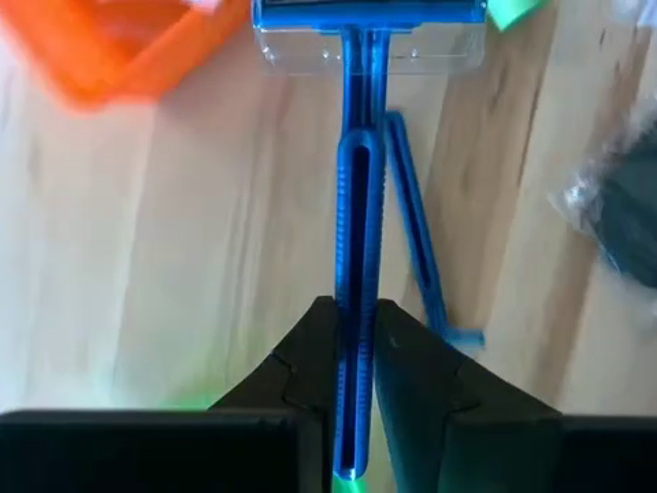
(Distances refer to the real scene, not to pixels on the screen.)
What's the as-the-crow-flies distance from pixel (248,386) to pixel (379,41)? Answer: approx. 6.6 centimeters
At what distance from the camera does pixel (248,386) appear? Answer: approx. 6.5 centimeters
How far from the camera would you say pixel (379,41) is? Answer: approx. 8.5 centimeters
Could you work out the distance between pixel (533,201) and pixel (118,275)? Answer: approx. 19.9 centimeters
From the camera, how far is pixel (84,218)? Answer: approx. 20.7 centimeters
What is the distance between pixel (549,380) and pixel (248,277), measured point to point? Answer: approx. 15.2 centimeters
Let me know the depth of pixel (549,380). Answer: approx. 21.4 centimeters
